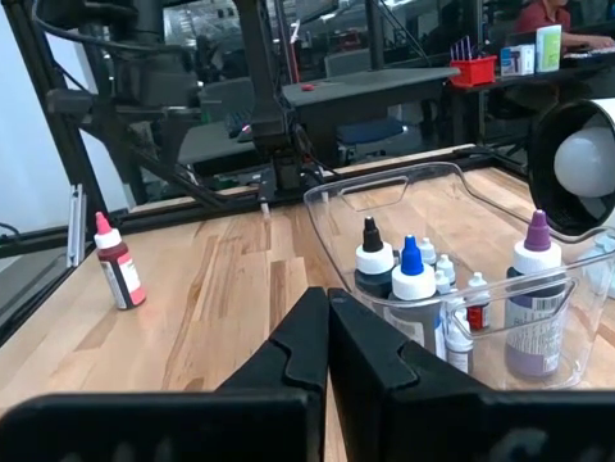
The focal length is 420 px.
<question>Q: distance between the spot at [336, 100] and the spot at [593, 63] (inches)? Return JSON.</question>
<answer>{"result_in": 94.4}</answer>
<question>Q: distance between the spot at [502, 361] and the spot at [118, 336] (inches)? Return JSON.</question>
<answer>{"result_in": 14.7}</answer>
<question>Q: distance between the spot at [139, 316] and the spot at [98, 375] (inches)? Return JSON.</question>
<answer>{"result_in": 3.9}</answer>
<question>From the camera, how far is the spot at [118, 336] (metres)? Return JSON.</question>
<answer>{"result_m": 0.441}</answer>
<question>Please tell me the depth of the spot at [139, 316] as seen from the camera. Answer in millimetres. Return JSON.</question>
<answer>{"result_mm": 475}</answer>
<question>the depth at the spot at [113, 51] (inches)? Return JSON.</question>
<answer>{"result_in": 15.9}</answer>
